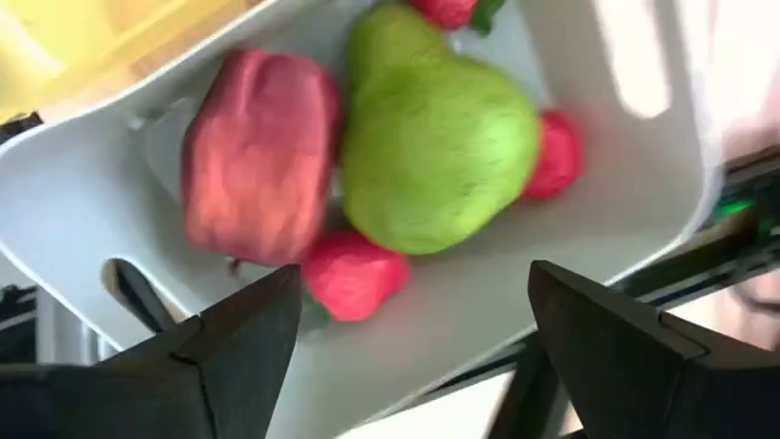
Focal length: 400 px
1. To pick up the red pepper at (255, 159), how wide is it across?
Roughly 4.6 centimetres
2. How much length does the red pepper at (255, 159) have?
Roughly 7.0 centimetres
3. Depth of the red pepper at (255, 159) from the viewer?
Roughly 12.8 centimetres
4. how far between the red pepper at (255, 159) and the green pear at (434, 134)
Roughly 5.8 centimetres
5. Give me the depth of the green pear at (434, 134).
Roughly 12.8 centimetres
